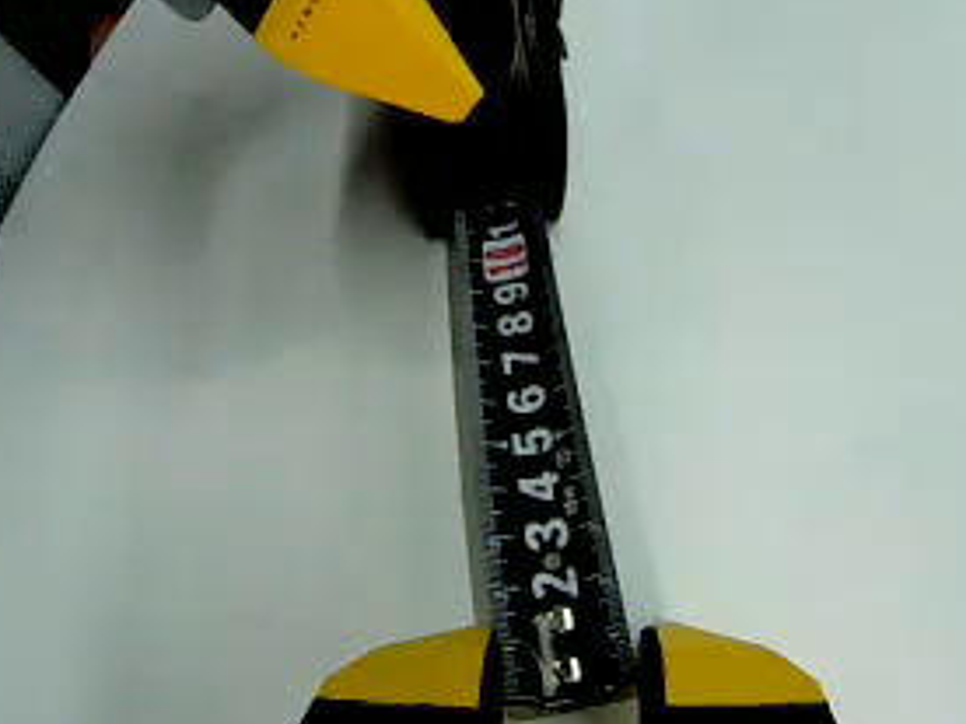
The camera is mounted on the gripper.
How much is the width of the tape measure seen at (x=530, y=463) in cm?
approx. 2.3cm
distance camera the tape measure seen at (x=530, y=463)
(Unit: cm)
approx. 13.1cm
